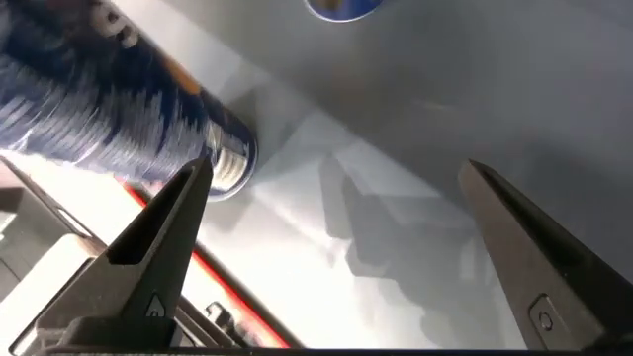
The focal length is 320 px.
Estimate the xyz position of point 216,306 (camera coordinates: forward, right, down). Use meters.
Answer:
(0.238, -0.072, 0.095)

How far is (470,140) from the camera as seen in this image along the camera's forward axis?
232 millimetres

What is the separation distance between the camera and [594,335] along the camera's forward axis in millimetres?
62

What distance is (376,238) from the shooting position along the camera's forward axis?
0.232m

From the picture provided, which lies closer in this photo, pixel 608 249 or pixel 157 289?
pixel 157 289

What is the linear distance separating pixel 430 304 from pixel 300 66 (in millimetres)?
207

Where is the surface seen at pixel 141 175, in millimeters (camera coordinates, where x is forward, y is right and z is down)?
(167, -89, -1)

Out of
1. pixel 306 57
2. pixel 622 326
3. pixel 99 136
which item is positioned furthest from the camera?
pixel 306 57

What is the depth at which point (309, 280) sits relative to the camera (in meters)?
0.237

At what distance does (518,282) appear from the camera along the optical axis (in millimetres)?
87

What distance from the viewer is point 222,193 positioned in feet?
0.801

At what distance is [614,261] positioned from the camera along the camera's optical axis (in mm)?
201

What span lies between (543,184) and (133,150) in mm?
250

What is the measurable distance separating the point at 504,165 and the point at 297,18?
0.671ft

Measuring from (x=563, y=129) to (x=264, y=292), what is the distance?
0.242 metres

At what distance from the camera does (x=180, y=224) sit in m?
0.093

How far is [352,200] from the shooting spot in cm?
24.0

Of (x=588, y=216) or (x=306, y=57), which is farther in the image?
(x=306, y=57)

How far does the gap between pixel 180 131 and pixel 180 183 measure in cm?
7.6

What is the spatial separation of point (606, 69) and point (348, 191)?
196mm

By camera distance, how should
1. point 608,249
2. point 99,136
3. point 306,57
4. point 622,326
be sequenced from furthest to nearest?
1. point 306,57
2. point 608,249
3. point 99,136
4. point 622,326

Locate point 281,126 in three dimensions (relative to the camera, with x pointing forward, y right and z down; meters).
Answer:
(0.263, -0.026, -0.042)

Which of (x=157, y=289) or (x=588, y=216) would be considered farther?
(x=588, y=216)
